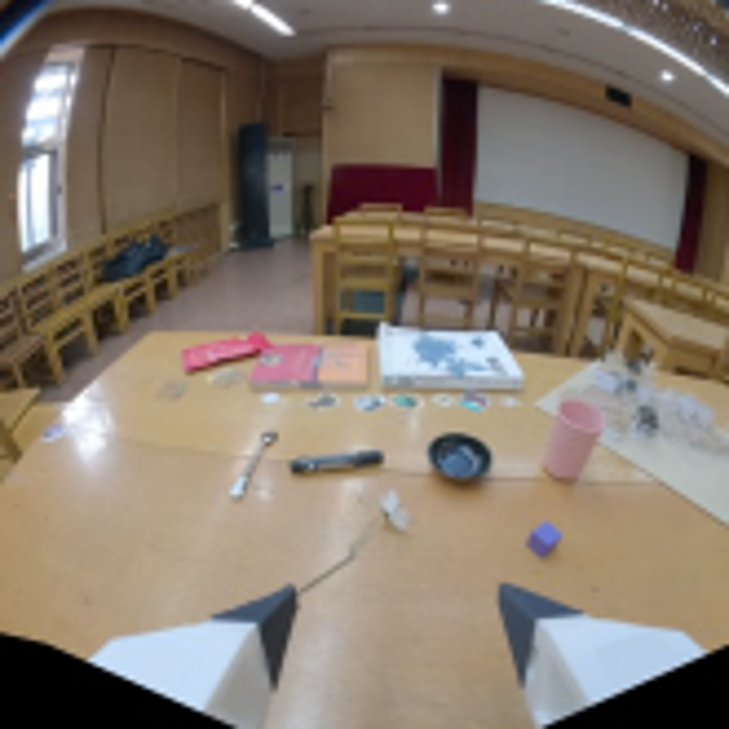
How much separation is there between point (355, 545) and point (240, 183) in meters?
6.295

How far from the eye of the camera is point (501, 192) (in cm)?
574.1

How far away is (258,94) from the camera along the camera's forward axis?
5.444 meters

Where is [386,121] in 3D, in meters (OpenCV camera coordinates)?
(0.272, -3.823, 5.133)

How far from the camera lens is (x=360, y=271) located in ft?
8.194

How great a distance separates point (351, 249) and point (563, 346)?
1564 mm

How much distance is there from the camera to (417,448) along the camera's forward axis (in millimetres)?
583

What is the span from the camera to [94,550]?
1.243 ft

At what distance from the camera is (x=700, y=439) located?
1.812 ft

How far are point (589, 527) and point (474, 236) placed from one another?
2.293 metres

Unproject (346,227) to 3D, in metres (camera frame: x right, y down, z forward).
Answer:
(-0.129, -0.943, 2.533)

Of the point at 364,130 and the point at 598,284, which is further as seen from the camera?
the point at 364,130

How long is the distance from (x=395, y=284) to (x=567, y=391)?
1.915 meters

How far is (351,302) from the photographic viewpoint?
2.657 m

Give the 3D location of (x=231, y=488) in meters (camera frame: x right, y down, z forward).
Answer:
(-0.190, 0.170, 0.504)

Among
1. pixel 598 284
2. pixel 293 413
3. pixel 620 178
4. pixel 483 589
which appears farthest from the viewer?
pixel 620 178

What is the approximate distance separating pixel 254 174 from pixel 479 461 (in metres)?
6.139

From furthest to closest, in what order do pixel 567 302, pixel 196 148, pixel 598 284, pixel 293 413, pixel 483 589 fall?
pixel 196 148
pixel 567 302
pixel 598 284
pixel 293 413
pixel 483 589

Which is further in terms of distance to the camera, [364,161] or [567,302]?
[364,161]

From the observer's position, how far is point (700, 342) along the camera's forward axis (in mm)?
1106

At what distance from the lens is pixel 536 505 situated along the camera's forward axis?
1.548 feet

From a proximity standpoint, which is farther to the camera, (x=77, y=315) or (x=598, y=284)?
(x=77, y=315)

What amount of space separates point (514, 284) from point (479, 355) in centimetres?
167.6
